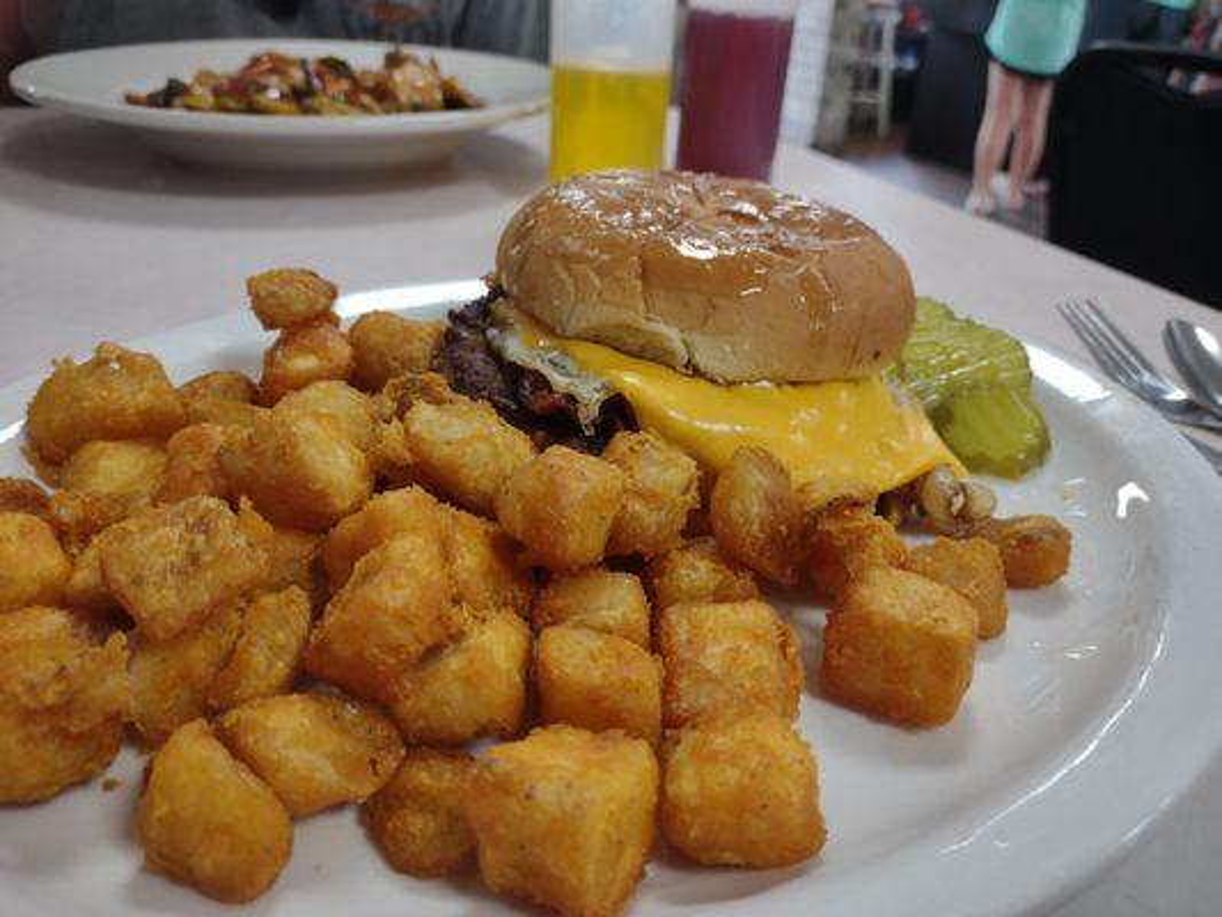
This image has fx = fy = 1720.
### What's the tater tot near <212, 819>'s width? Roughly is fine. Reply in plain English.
Width-wise, the tater tot near <212, 819> comes in at 1 inch.

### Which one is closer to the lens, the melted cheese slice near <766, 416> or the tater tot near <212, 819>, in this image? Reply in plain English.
Comparing the melted cheese slice near <766, 416> and the tater tot near <212, 819>, the smaller distance from the camera belongs to the tater tot.

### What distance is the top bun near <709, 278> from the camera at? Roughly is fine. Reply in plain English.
Seen from the camera, the top bun near <709, 278> lies at a depth of 16 inches.

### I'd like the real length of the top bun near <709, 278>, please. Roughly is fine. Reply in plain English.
The span of the top bun near <709, 278> along its longest direction is 4 inches.

